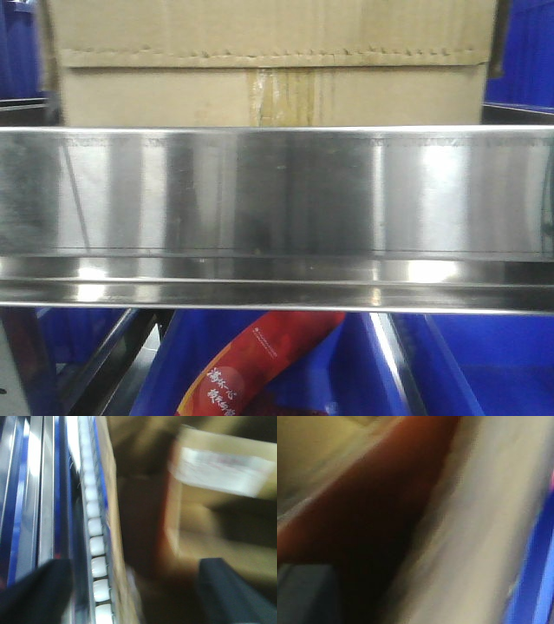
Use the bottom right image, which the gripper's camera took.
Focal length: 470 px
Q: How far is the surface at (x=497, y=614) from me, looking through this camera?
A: 174 millimetres
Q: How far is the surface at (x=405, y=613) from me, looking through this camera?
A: 133 millimetres
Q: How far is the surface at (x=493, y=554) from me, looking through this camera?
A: 165 millimetres
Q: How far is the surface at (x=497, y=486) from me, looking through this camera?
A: 155 millimetres
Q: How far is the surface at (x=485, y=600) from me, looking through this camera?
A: 165 millimetres
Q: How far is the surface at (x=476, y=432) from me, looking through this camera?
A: 140 millimetres
